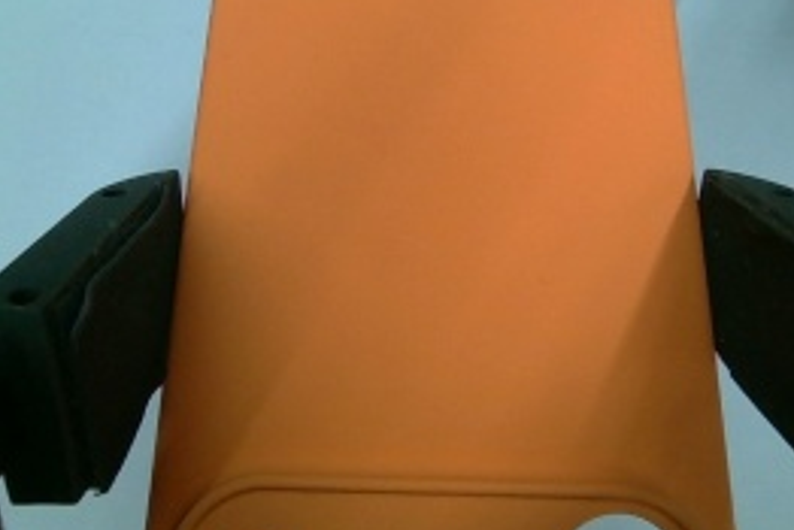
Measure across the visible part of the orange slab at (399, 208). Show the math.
Real span ≈ 6.8 cm
Opposite edges: (189, 208), (695, 208)
Apparent span = 695 - 189 = 506 px
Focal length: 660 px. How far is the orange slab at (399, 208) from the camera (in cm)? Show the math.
Depth = focal length × real span / apparent span = 660 × 6.8 / 506 = 8.9 cm
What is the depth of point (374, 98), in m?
0.090
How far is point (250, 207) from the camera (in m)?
0.086
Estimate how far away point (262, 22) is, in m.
0.093
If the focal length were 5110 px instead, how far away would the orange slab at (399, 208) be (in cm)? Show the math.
Depth = focal length × real span / apparent span = 5110 × 6.8 / 506 = 68.7 cm
